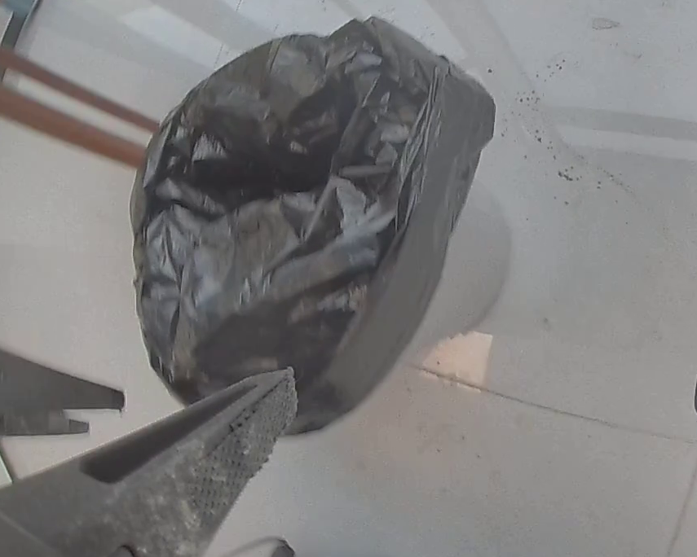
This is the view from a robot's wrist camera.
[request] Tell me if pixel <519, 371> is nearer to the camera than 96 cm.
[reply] Yep
